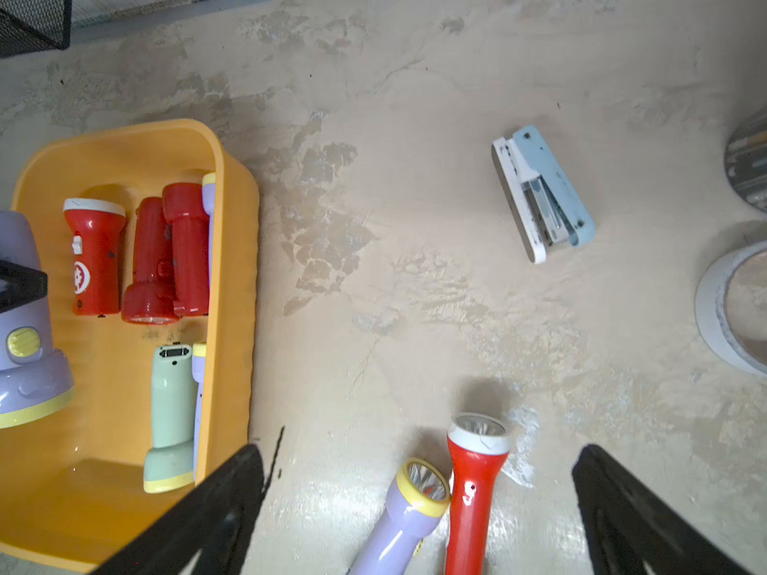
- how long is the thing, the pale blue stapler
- 9.4 centimetres.
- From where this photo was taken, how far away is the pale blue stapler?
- 26.1 centimetres.
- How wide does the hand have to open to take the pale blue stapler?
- 4.8 centimetres.
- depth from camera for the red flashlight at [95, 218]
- 34.1 centimetres.
